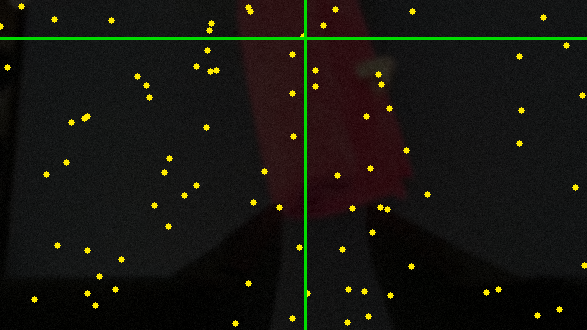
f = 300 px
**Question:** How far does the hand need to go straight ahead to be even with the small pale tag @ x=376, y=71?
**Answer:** 69mm.

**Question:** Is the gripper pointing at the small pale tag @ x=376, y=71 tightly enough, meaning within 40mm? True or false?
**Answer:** False.

